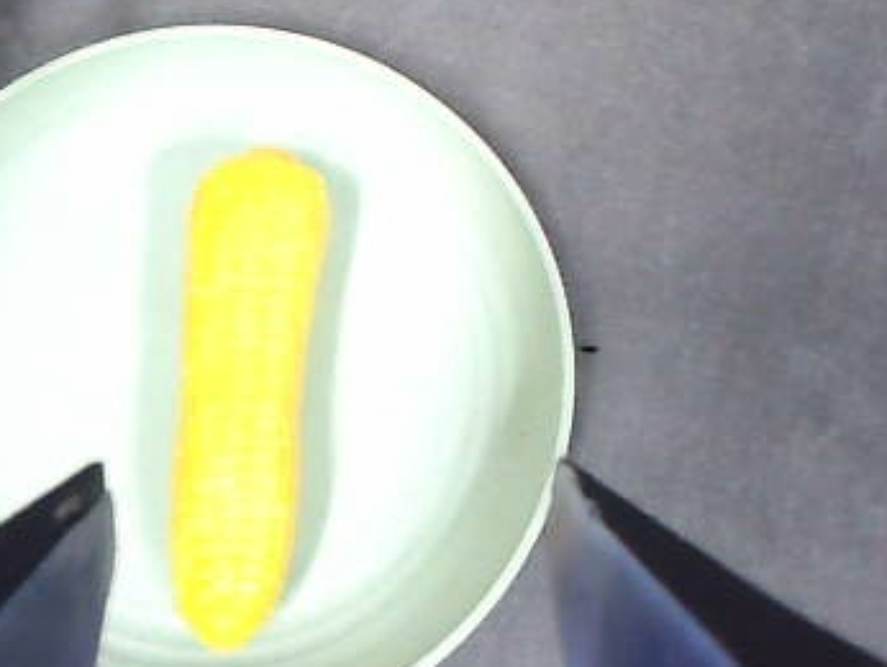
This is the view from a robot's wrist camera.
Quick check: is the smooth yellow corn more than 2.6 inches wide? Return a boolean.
false
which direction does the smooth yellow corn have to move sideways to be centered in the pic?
right
